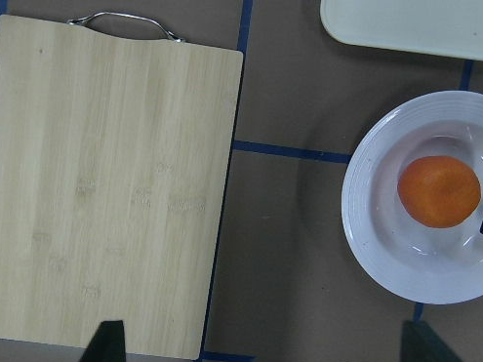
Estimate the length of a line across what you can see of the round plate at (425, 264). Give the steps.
True size: about 22.4 cm
Edge pixels: (437, 93), (437, 302)
Size in the image = 302 - 93 = 209 px
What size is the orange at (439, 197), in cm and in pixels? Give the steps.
True size: about 7.0 cm
Edge pixels: (439, 156), (439, 227)
Size in the image = 227 - 156 = 71 px
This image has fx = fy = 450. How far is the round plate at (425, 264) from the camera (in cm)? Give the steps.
Depth = focal length * true size / size in the image = 450 * 22.4 / 209 = 48.2 cm
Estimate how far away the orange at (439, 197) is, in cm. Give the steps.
Depth = focal length * true size / size in the image = 450 * 7.0 / 71 = 44.4 cm
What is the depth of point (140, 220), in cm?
47.4
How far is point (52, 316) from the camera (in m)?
0.484
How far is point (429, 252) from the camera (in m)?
0.500
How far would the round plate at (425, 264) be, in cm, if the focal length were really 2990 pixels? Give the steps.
Depth = focal length * true size / size in the image = 2990 * 22.4 / 209 = 320.5 cm
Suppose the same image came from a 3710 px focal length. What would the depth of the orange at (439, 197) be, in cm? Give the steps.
Depth = focal length * true size / size in the image = 3710 * 7.0 / 71 = 365.8 cm
